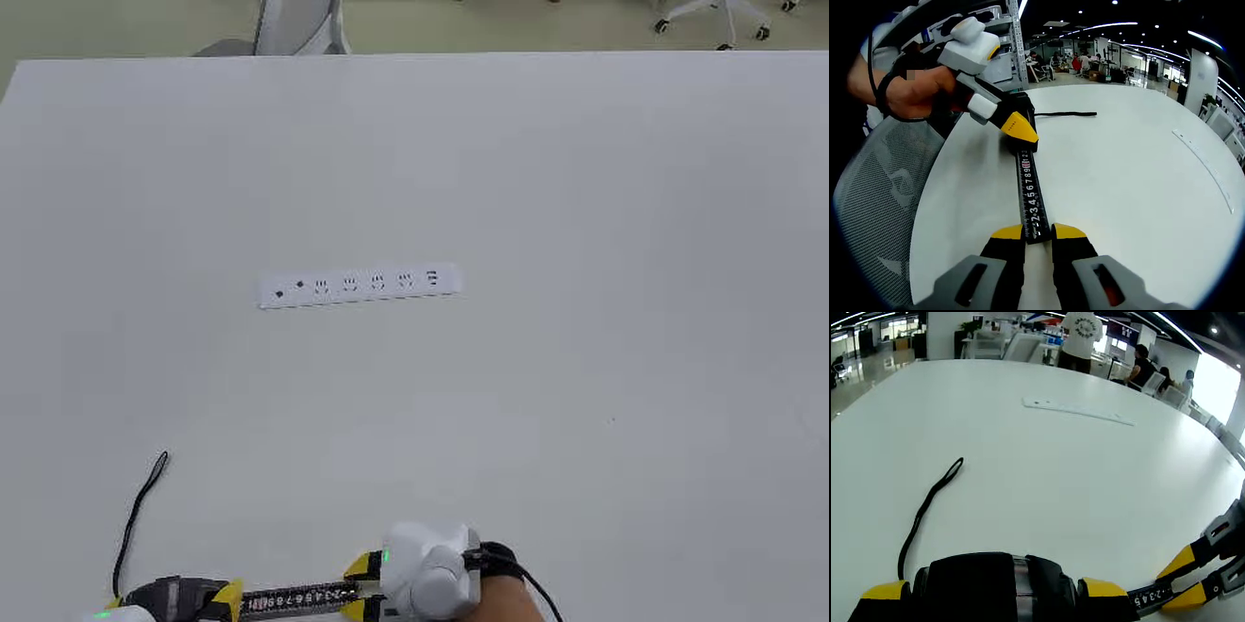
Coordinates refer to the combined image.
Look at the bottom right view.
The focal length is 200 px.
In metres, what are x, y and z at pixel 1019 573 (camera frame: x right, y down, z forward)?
(-0.006, 0.042, 0.071)

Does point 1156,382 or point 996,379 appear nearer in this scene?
point 996,379

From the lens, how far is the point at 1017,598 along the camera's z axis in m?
0.062

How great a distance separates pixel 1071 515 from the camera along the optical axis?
206 mm

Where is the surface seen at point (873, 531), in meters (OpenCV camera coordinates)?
(-0.153, 0.058, 0.134)

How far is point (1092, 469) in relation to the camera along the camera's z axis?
279mm

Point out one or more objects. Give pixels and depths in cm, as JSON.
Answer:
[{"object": "black tape measure", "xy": [993, 598], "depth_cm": 5.9}]

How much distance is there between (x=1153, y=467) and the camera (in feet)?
1.105

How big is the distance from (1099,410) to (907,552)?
50.4 centimetres

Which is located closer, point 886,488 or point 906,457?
point 886,488

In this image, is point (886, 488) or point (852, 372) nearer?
point (886, 488)

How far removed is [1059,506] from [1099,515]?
4.9cm

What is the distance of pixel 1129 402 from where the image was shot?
69.2 centimetres

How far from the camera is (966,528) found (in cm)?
16.7

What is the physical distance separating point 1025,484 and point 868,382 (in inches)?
161.17

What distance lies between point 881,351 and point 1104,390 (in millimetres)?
5963

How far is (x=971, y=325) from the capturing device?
265.5 centimetres

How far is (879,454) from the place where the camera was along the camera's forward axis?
21.4 cm
